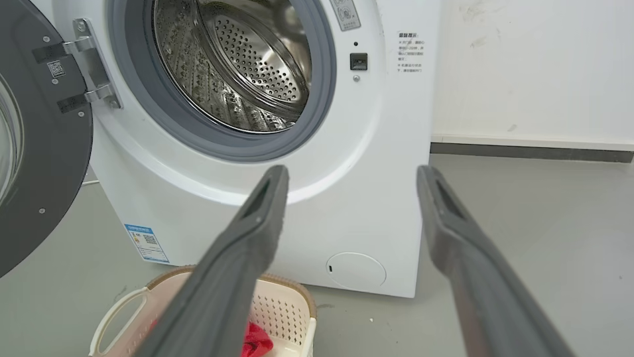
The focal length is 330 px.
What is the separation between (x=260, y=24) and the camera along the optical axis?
79.2cm

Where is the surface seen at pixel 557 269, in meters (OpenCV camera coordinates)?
(0.524, 0.200, 0.683)

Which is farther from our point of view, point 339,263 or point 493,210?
point 493,210

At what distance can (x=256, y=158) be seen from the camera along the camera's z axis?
54.7 centimetres

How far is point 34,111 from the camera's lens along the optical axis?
45.8 centimetres

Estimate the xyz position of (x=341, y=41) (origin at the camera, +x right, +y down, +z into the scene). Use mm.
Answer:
(29, -173, 404)

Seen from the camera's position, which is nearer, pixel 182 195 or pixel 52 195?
pixel 52 195

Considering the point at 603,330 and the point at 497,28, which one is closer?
the point at 603,330

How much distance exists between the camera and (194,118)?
59.9cm

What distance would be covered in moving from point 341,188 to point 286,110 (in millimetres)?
443

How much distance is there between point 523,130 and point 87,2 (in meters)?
1.09

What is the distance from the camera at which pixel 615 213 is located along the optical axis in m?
0.78

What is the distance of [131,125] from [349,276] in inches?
18.59

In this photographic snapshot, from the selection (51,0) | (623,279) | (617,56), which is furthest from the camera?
(617,56)

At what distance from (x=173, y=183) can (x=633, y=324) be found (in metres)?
0.89

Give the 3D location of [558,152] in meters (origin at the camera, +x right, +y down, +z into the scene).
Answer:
(0.762, -0.079, 0.970)

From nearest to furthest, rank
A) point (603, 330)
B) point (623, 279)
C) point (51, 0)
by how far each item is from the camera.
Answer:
point (51, 0), point (603, 330), point (623, 279)

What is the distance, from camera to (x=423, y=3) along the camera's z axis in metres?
0.34

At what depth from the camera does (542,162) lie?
98.8 centimetres

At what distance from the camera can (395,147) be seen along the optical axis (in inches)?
17.68

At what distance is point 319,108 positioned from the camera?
1.524ft

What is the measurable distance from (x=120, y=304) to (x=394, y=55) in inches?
21.15

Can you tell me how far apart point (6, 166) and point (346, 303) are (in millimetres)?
587
